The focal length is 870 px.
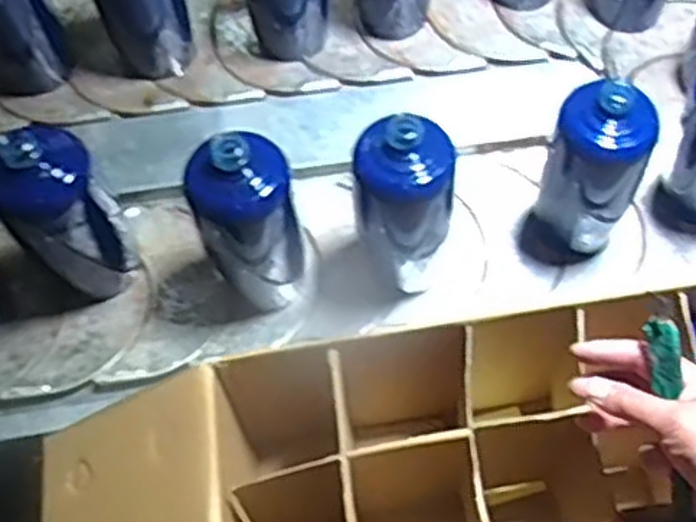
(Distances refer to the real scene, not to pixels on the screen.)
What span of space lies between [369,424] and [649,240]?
0.32 metres

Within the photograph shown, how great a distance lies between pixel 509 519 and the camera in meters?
0.76

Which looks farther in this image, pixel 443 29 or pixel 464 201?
pixel 443 29

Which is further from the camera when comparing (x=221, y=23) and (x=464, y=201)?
(x=221, y=23)

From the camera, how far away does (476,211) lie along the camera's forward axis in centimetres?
82.6

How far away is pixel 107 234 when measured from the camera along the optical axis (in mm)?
742

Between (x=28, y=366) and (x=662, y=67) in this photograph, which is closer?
(x=28, y=366)

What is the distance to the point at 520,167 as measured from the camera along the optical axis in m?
0.83

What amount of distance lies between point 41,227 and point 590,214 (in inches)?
18.11

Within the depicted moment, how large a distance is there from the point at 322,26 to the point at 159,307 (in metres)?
0.34

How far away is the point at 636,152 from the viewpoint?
67.7 centimetres

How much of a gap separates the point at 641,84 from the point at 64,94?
59.2 cm

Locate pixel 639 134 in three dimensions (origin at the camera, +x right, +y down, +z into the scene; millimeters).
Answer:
(229, -99, 672)

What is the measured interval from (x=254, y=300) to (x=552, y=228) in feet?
0.91

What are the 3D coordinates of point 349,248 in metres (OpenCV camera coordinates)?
(0.003, -0.011, 0.795)

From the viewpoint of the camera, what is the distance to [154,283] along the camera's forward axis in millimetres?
800

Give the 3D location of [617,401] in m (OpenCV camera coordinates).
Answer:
(0.159, 0.083, 0.498)

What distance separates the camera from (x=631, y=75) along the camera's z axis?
36.37 inches

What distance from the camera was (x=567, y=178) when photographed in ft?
2.51

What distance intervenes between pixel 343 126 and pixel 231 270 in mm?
202

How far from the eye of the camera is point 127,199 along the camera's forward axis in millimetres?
844
